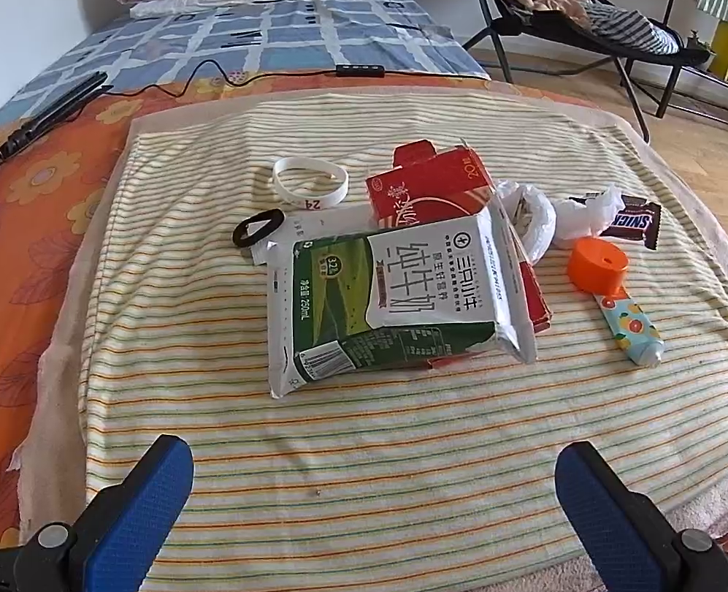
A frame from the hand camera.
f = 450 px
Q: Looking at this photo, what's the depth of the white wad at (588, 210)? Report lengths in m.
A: Looks like 0.306 m.
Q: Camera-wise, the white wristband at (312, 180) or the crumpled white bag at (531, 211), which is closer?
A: Looks like the crumpled white bag.
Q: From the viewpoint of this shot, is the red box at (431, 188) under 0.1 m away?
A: nope
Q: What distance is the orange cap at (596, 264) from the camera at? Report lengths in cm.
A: 28.7 cm or so.
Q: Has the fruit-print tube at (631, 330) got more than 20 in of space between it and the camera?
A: nope
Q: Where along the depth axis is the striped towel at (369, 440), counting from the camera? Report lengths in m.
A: It's about 0.228 m away.
